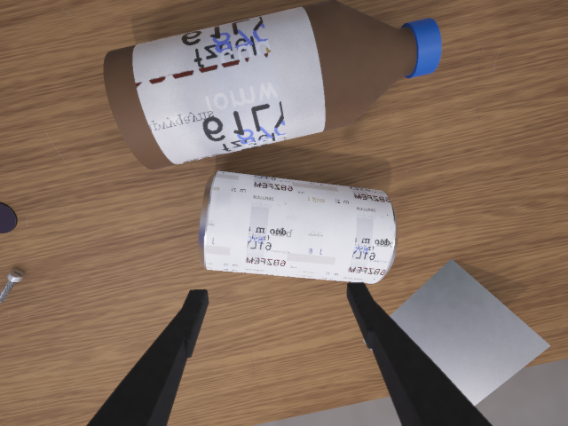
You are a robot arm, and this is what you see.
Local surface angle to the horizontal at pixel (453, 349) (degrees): 40
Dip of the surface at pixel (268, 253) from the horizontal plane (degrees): 9
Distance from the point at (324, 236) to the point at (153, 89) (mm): 121
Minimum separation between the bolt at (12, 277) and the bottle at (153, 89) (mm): 152
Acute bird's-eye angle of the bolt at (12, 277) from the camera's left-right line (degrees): 51
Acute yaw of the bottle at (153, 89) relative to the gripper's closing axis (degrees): 11
